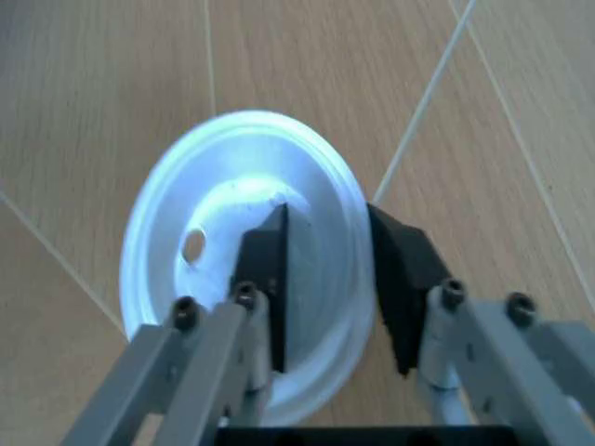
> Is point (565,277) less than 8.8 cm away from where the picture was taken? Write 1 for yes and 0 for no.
0
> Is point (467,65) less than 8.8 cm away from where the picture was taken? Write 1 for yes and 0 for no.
0
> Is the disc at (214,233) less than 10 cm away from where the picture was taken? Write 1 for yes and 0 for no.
0
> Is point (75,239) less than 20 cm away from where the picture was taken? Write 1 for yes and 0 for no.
1
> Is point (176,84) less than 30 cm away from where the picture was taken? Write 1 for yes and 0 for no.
1
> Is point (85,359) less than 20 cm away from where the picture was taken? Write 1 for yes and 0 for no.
1
